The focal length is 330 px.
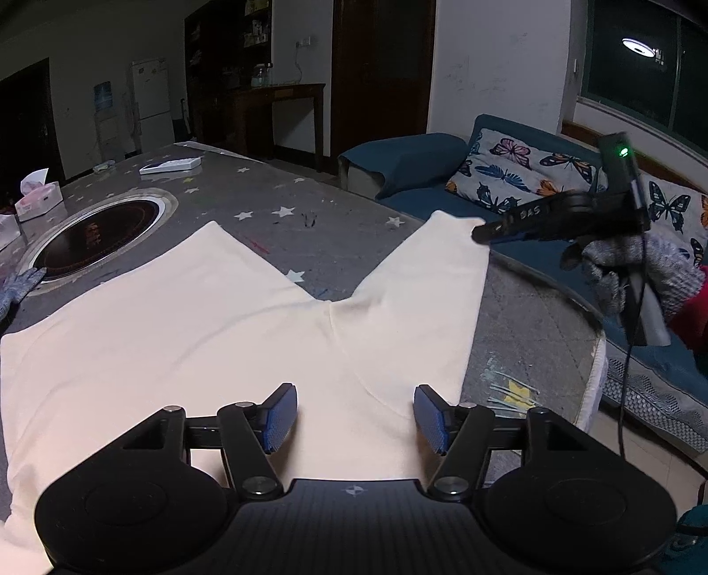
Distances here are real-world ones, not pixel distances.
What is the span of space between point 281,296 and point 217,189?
12.75 inches

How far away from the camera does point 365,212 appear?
0.40m

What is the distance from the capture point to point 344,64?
1.89 metres

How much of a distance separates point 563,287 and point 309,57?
2.69 meters

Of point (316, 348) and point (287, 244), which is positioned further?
point (287, 244)

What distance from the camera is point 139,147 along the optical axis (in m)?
3.22

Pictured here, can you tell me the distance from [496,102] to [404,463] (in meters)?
1.85

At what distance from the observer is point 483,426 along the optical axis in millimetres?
86

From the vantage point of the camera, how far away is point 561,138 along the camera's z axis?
114.9cm

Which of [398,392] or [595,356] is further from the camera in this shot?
[595,356]

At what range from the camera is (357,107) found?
7.112 feet

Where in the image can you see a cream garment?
(212, 327)

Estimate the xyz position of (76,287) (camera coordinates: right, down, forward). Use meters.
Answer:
(-0.313, -0.027, 0.268)

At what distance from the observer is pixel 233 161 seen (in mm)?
592

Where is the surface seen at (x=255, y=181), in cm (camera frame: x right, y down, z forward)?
(-16.5, -21.3, 49.0)

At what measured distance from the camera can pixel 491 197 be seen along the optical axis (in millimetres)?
1225

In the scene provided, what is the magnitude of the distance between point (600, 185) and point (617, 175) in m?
1.31

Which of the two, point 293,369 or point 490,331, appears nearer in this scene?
point 293,369

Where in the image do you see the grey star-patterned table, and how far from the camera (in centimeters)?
[309,212], 38.9 centimeters
